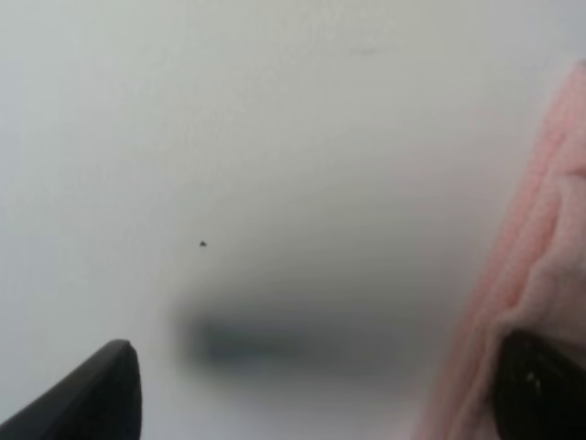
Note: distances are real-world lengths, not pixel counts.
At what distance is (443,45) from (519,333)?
2.24 inches

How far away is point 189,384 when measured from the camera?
0.473 feet

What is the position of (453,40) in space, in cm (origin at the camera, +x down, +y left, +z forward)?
(-3.3, -3.0, 10.5)

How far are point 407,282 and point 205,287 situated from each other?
47 millimetres

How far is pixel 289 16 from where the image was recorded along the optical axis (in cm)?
10.6

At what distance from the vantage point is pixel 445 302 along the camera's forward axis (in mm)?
128

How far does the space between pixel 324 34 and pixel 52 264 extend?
0.269ft

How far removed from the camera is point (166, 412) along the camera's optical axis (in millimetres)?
148

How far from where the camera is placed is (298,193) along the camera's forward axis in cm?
12.0

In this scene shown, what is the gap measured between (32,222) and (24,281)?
0.017 m

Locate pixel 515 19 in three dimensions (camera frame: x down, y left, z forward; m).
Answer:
(-0.036, -0.041, 0.102)

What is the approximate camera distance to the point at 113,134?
0.388 feet

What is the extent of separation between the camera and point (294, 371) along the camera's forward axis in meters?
0.140

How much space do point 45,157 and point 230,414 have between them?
7.9 cm

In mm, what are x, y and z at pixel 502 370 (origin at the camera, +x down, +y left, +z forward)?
(30, -41, 109)

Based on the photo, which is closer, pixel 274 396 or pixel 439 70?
pixel 439 70

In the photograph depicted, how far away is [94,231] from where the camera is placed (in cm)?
12.8

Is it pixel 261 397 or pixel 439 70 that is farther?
pixel 261 397

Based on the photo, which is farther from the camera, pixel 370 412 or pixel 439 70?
pixel 370 412

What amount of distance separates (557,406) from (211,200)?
0.076 meters

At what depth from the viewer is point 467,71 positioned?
10.7 cm
